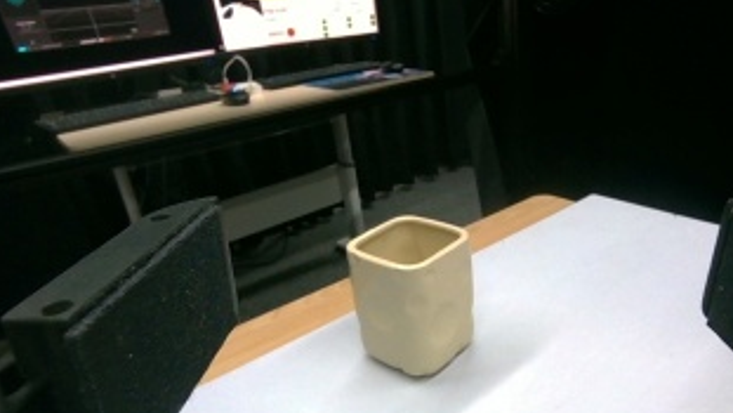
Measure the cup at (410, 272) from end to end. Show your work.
Physical size ≈ 13.7 cm
Opposite edges: (410, 215), (410, 376)
Size in the image = 376 - 215 = 161 px
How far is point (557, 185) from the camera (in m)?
1.654
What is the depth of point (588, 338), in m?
0.455
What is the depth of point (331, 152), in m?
2.377
